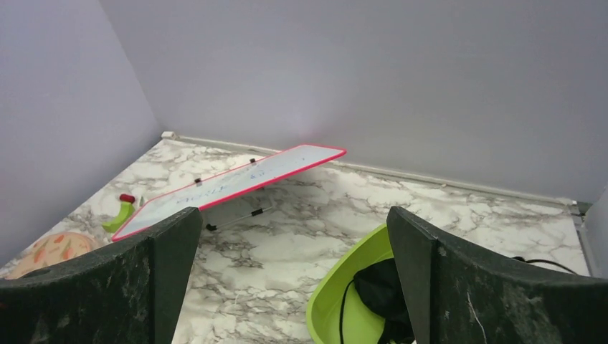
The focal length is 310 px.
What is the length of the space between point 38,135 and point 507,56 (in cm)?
101.2

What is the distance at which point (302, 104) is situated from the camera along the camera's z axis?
775 millimetres

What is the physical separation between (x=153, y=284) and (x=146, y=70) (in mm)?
965

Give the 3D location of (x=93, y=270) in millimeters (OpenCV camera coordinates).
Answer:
(-52, 24, 75)

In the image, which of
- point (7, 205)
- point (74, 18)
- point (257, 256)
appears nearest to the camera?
point (257, 256)

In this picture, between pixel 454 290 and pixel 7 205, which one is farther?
pixel 7 205

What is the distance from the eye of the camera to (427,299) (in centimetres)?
10.1

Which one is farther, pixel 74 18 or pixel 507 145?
pixel 74 18

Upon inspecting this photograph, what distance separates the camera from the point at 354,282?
53.8 cm

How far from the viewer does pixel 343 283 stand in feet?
1.728

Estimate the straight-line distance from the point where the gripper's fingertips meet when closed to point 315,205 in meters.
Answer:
0.572

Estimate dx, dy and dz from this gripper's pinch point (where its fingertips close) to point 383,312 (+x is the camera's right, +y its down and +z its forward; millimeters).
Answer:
(126, 195, 326)

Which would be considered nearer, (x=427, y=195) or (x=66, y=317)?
(x=66, y=317)

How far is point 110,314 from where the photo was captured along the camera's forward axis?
0.080 meters

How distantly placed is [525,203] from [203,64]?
837mm

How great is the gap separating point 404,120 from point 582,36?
0.320 meters

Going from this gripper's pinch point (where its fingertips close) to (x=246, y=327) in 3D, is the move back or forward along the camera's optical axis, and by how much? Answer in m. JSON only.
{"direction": "forward", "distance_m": 0.369}

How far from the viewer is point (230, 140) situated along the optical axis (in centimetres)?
95.7

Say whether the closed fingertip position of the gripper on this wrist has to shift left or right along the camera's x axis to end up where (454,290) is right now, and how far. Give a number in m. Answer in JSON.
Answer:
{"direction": "right", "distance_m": 0.047}

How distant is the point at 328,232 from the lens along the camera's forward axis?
65.6cm

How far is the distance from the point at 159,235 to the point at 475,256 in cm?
9.9

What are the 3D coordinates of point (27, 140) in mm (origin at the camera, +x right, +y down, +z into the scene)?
(-639, -76, 704)

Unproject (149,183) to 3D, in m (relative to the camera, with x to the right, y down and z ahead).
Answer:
(-0.424, 0.026, 0.837)

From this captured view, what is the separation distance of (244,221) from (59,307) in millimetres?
646

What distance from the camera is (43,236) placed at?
0.737 meters

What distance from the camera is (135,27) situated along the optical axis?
0.818 meters

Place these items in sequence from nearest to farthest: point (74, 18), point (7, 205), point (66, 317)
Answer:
point (66, 317), point (7, 205), point (74, 18)
